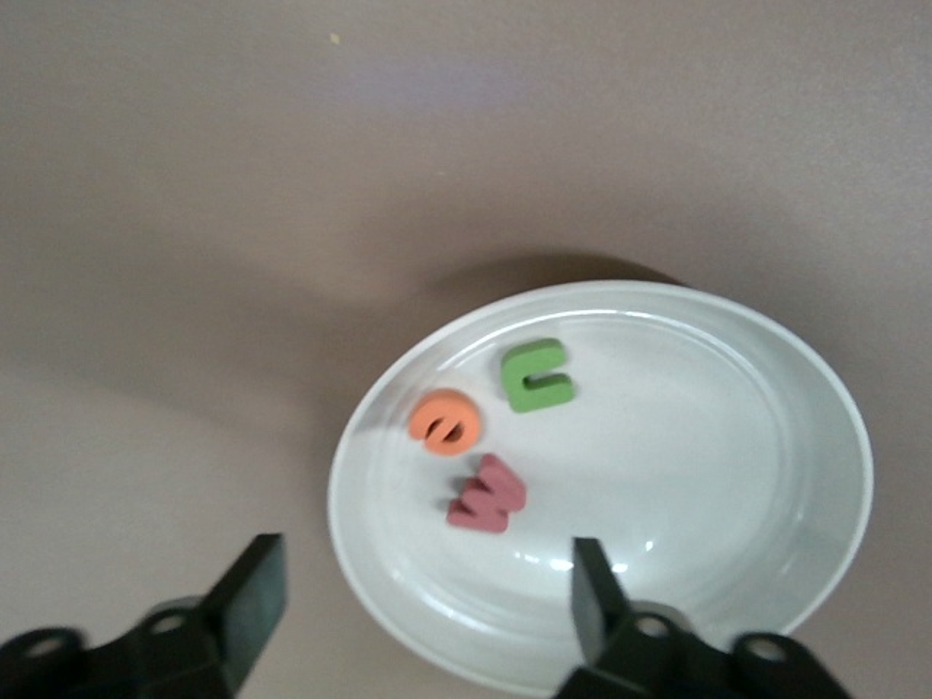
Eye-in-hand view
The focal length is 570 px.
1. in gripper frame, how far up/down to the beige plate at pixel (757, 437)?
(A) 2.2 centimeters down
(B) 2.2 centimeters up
B
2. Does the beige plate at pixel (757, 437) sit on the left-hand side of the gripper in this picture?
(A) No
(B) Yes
A
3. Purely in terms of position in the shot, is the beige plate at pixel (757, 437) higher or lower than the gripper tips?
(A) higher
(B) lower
A
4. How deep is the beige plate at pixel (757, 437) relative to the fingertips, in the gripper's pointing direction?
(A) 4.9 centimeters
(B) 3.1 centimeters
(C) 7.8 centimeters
A
